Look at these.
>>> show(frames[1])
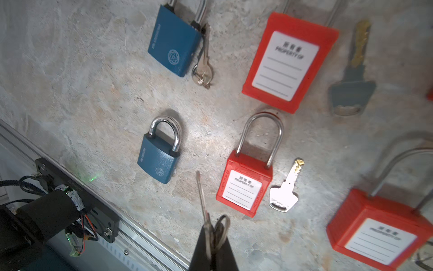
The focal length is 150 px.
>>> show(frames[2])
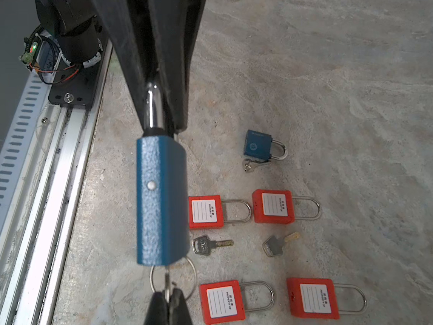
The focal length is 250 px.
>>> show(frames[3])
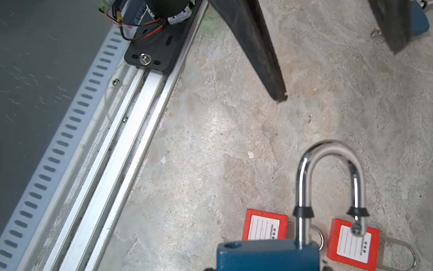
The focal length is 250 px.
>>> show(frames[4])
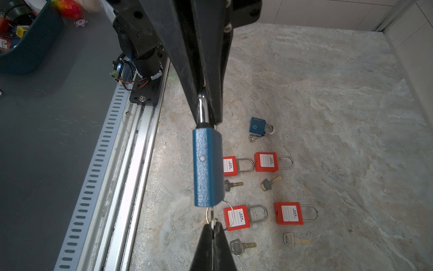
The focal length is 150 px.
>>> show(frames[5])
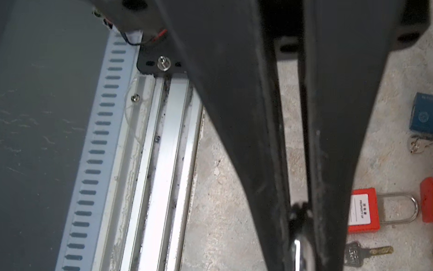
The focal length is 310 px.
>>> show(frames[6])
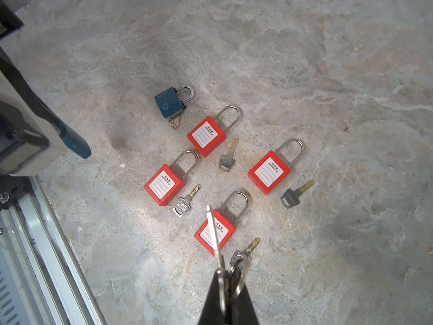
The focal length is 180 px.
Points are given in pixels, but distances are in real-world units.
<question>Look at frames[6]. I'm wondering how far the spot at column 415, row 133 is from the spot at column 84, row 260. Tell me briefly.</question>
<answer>Around 51.7 cm, point to point.</answer>
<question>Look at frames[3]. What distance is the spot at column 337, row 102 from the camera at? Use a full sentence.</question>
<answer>The camera is 29.9 cm from the spot at column 337, row 102.</answer>
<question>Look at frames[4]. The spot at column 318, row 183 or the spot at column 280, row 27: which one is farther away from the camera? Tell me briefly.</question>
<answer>The spot at column 280, row 27, by depth.</answer>
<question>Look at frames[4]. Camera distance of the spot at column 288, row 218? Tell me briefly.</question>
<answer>Depth: 29.9 cm.</answer>
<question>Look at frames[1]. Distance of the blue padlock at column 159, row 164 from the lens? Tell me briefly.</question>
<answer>I'd estimate 16.7 cm.</answer>
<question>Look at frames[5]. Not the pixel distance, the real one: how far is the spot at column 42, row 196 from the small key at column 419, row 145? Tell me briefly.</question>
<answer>The distance is about 41.2 cm.</answer>
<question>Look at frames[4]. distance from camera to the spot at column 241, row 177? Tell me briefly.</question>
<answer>About 34.4 cm.</answer>
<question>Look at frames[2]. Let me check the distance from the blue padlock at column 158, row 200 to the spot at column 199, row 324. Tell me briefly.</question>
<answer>That's roughly 27.7 cm.</answer>
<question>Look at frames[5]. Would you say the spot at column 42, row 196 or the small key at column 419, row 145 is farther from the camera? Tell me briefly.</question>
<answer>I think the spot at column 42, row 196.</answer>
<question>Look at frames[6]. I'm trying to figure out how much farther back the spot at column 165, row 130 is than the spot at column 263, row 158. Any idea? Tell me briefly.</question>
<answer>5.3 cm farther.</answer>
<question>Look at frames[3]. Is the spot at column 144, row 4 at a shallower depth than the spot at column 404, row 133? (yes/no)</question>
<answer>No.</answer>
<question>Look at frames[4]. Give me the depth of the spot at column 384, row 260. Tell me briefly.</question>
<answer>That's 29.7 cm.</answer>
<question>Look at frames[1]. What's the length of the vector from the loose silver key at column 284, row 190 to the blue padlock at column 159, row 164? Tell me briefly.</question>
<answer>Straight line: 12.8 cm.</answer>
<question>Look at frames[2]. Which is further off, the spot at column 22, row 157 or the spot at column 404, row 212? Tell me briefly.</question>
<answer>I'd go with the spot at column 404, row 212.</answer>
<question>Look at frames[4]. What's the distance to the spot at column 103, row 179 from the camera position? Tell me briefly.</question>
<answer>The depth is 33.2 cm.</answer>
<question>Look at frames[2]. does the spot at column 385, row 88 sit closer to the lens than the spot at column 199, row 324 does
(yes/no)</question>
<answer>No.</answer>
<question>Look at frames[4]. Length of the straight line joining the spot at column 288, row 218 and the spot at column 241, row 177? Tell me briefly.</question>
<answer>Estimated: 11.6 cm.</answer>
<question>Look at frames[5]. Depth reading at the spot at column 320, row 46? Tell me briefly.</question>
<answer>About 5.9 cm.</answer>
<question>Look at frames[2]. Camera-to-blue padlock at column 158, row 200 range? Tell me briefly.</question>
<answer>About 8.1 cm.</answer>
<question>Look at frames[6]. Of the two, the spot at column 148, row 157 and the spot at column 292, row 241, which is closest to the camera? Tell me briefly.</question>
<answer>The closer one is the spot at column 292, row 241.</answer>
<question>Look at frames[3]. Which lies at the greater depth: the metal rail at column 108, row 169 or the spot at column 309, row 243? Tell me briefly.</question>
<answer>the metal rail at column 108, row 169</answer>
